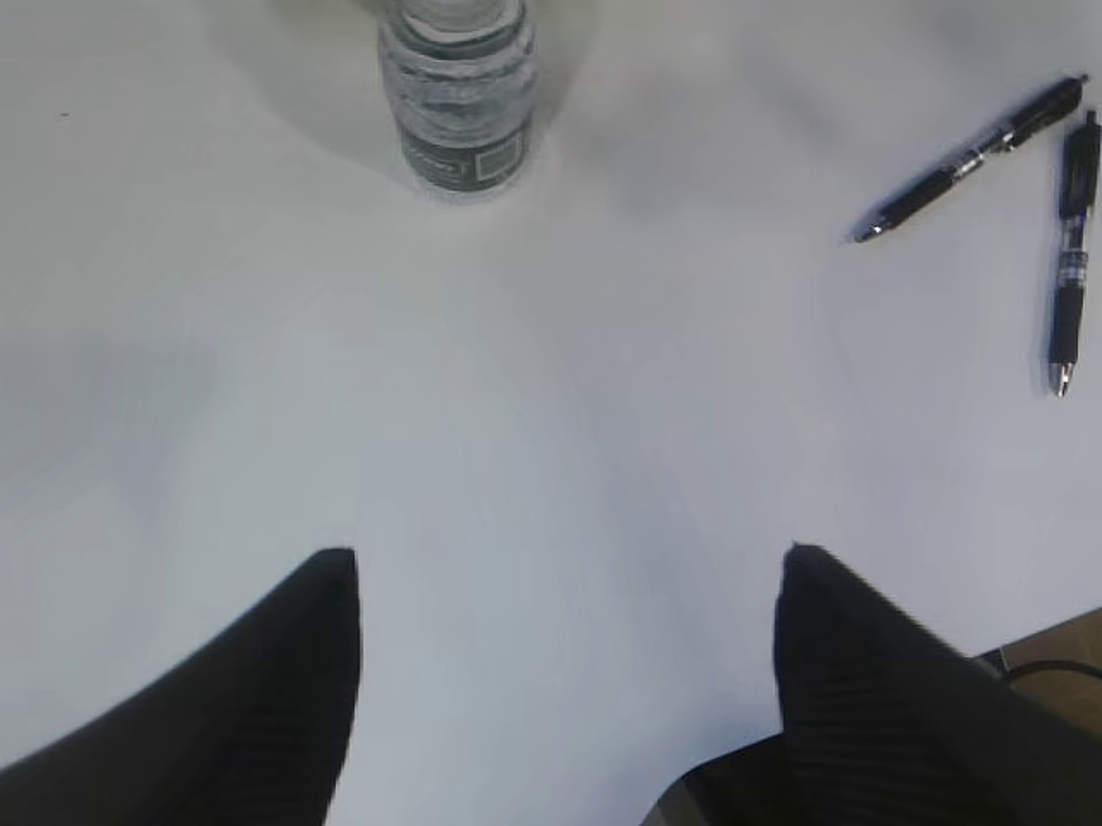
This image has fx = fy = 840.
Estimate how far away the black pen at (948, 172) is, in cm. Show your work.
True size ≈ 13.7 cm
Opposite edges: (856, 233), (1084, 84)
Size in the image = √((1084 − 856)² + (233 − 84)²) = 272 px
Distance from the camera = focal length × true size ÷ size in the image = 840 × 13.7 ÷ 272 = 42.3 cm
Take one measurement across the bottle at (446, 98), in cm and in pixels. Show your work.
True size ≈ 5.4 cm
Opposite edges: (388, 98), (534, 98)
Size in the image = 534 − 388 = 146 px
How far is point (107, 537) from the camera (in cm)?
38.3
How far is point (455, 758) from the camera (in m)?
0.382
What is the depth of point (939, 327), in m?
0.415
